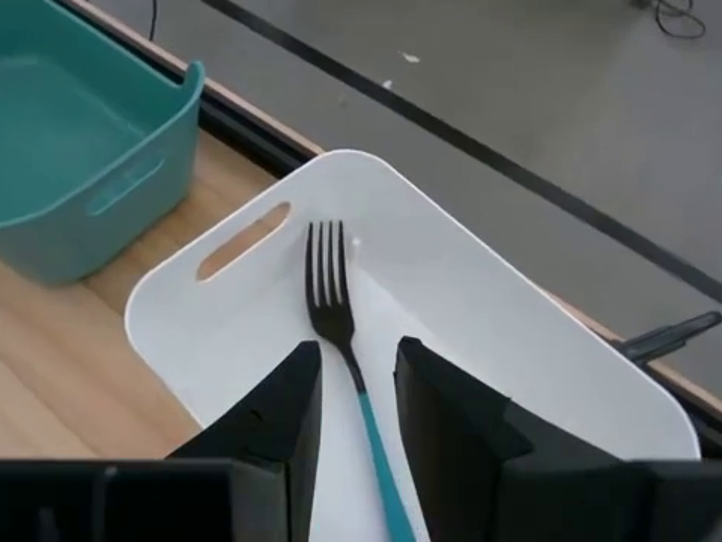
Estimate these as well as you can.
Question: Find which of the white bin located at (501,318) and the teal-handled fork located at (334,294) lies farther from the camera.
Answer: The teal-handled fork

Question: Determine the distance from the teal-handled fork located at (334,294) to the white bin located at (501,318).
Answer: 0.3 ft

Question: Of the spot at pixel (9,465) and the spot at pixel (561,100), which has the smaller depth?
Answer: The spot at pixel (9,465)

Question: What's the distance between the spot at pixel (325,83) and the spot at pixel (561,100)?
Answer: 2.8 ft

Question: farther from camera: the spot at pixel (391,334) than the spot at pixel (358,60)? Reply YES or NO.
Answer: NO

